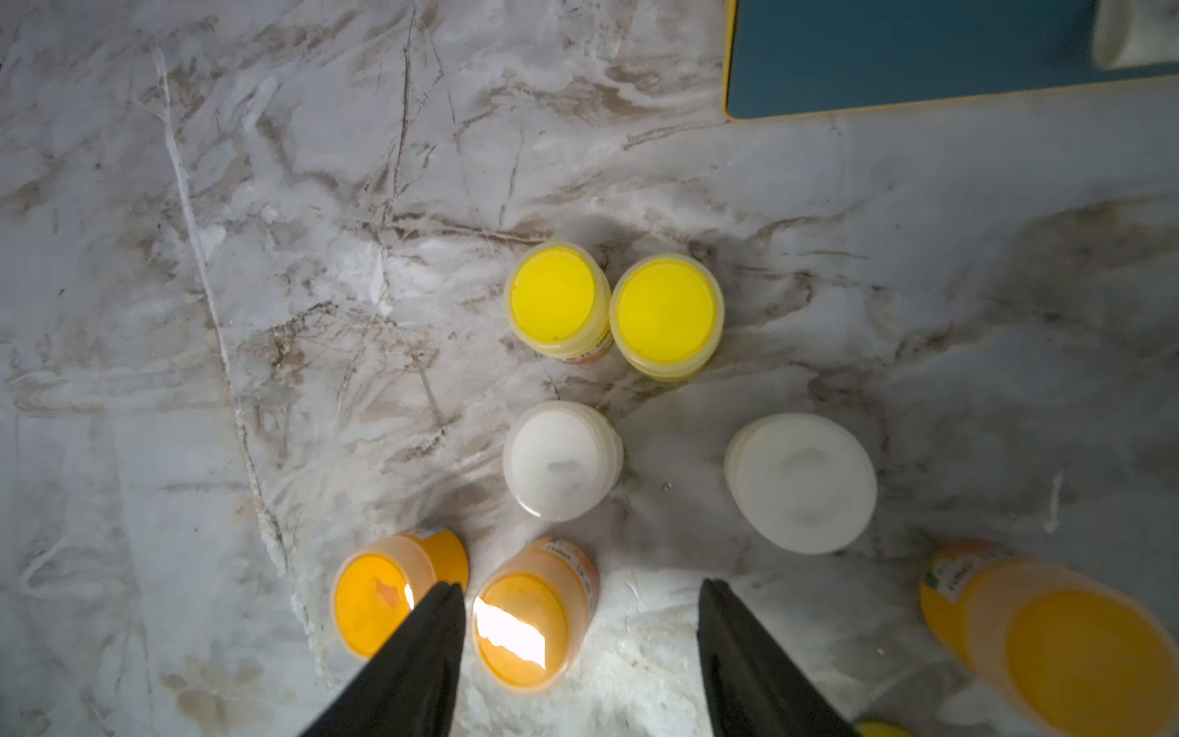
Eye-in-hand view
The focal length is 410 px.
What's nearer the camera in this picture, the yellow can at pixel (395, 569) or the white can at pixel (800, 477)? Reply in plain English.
The white can is closer.

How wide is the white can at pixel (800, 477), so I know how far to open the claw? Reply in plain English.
It's about 3.4 cm across.

